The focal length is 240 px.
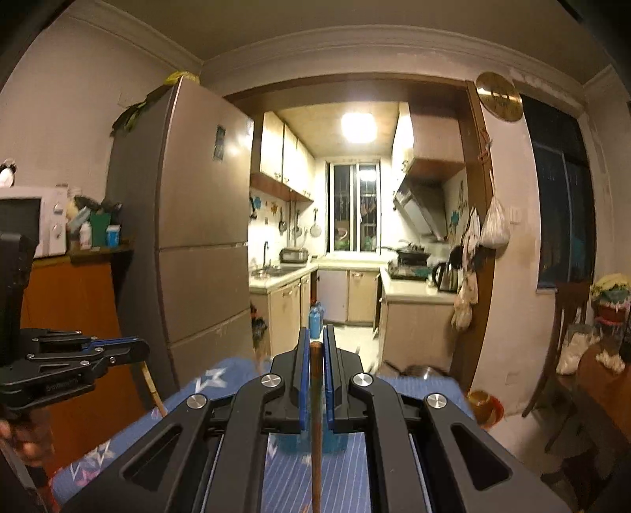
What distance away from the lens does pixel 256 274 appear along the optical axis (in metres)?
2.187

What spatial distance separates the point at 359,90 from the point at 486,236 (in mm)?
1138

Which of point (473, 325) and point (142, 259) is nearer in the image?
point (142, 259)

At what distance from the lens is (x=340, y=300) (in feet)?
9.942

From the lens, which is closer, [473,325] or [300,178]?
[473,325]

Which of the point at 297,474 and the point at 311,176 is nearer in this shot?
the point at 297,474

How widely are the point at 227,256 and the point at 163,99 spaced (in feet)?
2.585

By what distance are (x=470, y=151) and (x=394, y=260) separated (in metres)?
1.456

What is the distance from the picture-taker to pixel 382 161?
3154mm

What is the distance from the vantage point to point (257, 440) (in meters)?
0.053

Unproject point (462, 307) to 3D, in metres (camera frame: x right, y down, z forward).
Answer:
(0.840, 0.220, 1.191)

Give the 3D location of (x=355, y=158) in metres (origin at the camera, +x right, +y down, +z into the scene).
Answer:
(0.596, -1.608, 3.248)

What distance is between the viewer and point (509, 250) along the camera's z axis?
39.31 inches

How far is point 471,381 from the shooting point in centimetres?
111.5

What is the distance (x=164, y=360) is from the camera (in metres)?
0.768

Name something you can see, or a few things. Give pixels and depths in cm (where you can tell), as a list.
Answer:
- refrigerator (196,236): 87.3 cm
- microwave (35,220)
- lit kitchen (355,236): 348.7 cm

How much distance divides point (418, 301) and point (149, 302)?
4.737ft

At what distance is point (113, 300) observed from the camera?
713mm
